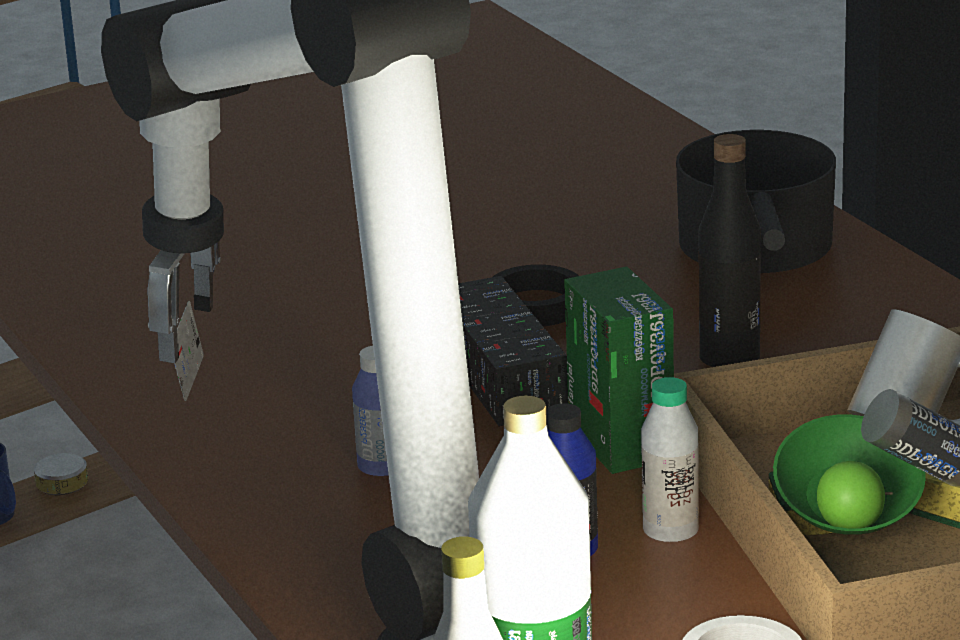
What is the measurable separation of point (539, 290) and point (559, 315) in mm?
83

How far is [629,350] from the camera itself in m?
2.411

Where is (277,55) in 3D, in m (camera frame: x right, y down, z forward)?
(-0.155, -0.202, 2.049)

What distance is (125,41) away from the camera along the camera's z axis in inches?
87.96

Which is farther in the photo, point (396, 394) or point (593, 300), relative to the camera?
point (593, 300)

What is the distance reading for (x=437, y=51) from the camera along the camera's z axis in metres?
1.960

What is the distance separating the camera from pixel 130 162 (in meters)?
3.177

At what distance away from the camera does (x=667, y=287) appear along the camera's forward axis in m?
2.810

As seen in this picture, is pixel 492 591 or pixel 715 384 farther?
pixel 715 384

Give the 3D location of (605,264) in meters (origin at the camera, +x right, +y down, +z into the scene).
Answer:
(0.134, -0.059, 2.867)

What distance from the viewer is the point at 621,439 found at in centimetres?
244.8

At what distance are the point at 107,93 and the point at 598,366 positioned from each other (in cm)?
115.7

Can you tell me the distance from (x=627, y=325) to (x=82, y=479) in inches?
82.80

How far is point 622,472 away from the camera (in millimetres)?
2463

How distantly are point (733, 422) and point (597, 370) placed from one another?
15.0 centimetres

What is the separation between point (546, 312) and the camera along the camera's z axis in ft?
8.967

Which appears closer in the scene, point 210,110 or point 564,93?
point 210,110

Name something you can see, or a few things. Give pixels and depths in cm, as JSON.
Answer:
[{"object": "card", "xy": [188, 351], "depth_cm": 243.4}, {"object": "box", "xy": [508, 348], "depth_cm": 255.9}]
